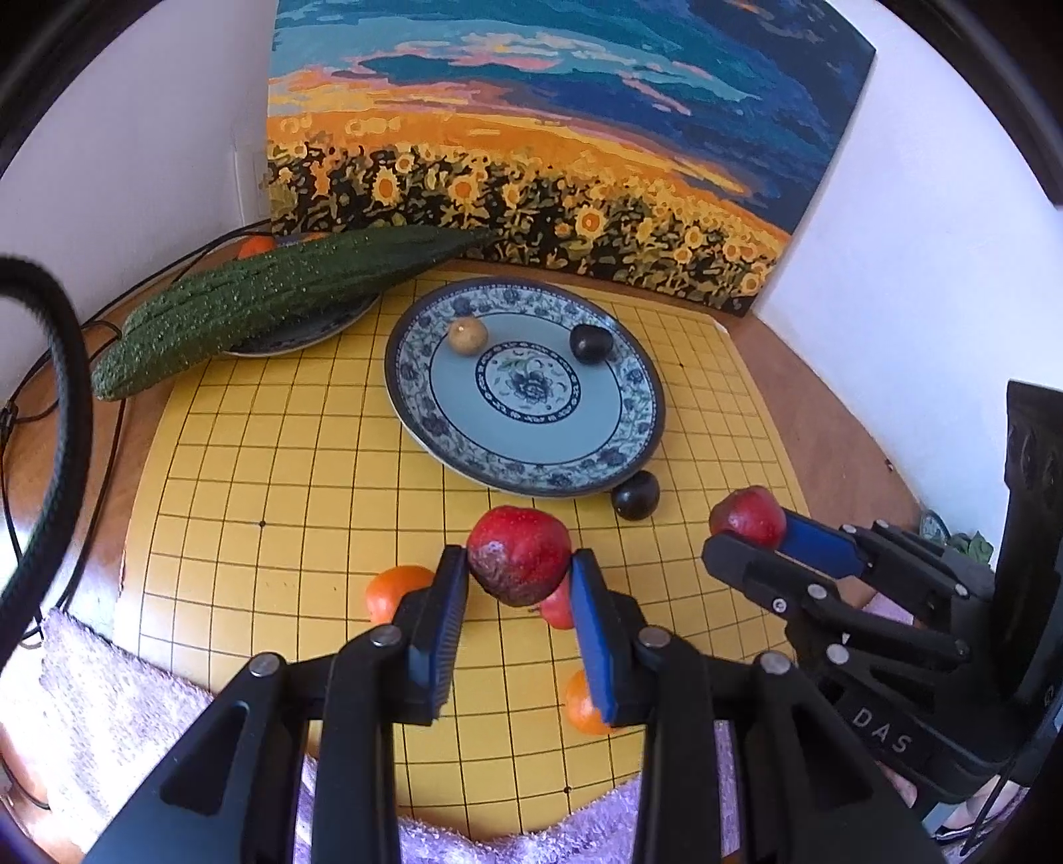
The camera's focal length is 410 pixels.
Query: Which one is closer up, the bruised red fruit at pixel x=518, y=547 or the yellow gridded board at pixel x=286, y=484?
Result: the bruised red fruit
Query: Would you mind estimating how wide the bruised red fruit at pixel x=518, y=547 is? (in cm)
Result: 2.9 cm
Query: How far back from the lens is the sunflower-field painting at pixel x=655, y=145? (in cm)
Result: 24.3 cm
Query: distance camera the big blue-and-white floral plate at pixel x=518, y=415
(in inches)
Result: 9.3 in
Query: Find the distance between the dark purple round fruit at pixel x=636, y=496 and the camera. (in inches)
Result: 8.2 in
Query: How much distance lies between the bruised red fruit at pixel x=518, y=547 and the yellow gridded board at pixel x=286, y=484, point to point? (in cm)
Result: 14.5 cm
